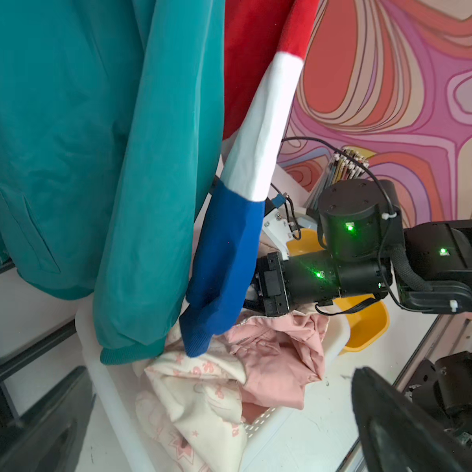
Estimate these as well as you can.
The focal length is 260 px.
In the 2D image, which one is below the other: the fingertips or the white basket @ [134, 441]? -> In the 2D image, the white basket @ [134, 441] is below the fingertips.
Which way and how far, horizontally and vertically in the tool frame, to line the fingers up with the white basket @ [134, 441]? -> Move 0.087 m left and 0.218 m down.
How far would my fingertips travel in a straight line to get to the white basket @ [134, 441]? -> About 0.252 m straight-line.
